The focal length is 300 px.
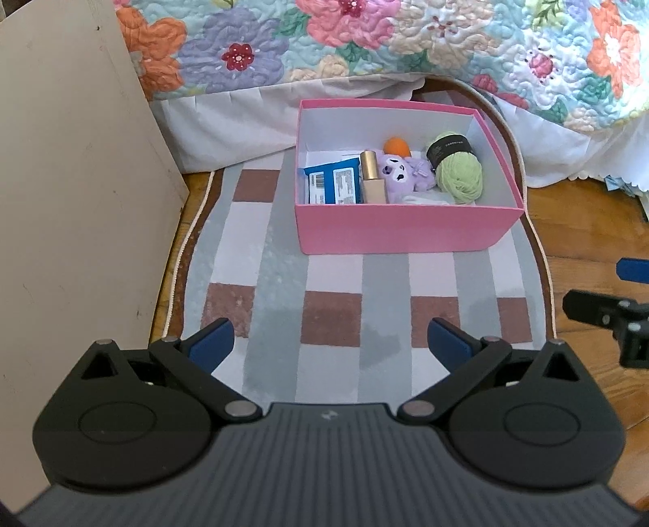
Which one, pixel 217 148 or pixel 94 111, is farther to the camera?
pixel 217 148

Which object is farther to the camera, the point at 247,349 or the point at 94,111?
the point at 247,349

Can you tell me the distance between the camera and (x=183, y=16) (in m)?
0.26

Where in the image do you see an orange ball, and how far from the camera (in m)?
(396, 147), 0.452 m

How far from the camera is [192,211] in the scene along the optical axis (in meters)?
0.43

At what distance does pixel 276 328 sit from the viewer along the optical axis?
35.2 centimetres

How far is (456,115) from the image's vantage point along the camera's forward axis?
1.361 ft

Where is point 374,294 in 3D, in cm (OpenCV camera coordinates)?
(5.7, 5.2, 37.5)

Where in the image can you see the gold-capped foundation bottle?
(372, 178)

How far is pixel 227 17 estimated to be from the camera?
295 millimetres

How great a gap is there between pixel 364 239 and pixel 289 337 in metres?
0.15

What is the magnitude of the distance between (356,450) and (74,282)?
0.28 meters

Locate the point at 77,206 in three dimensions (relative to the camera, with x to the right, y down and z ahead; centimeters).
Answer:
(-22.9, -4.2, 20.4)

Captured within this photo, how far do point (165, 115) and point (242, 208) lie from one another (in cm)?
19.1

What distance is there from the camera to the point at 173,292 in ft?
1.21

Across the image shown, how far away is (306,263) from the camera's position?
393mm

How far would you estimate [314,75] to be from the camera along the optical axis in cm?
41.7

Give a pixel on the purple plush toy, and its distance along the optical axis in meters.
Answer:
(402, 174), 0.423 meters

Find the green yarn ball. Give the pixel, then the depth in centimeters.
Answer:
(460, 178), 39.5 centimeters

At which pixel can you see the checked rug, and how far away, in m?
(259,283), 0.378 m

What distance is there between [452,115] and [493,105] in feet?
0.26

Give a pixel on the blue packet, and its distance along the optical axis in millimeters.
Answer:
[332,186], 418 millimeters

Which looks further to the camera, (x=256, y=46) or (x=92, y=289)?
(x=256, y=46)
